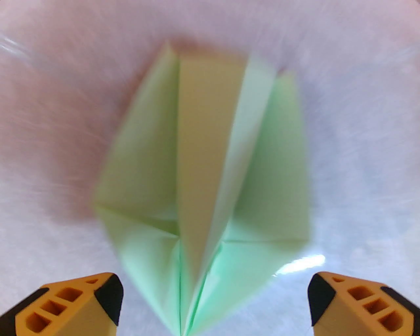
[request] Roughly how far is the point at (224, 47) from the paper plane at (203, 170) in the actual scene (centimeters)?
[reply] About 8.0 centimeters apart.
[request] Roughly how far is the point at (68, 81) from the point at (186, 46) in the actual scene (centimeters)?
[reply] About 8.6 centimeters apart.
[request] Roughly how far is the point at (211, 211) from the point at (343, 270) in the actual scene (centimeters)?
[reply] About 12.7 centimeters apart.
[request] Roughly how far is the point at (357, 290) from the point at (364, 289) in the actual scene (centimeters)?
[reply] About 0.4 centimeters apart.
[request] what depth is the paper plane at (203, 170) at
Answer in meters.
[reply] The paper plane at (203, 170) sits about 0.130 meters away.
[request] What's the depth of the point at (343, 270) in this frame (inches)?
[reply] 5.7 inches, roughly.
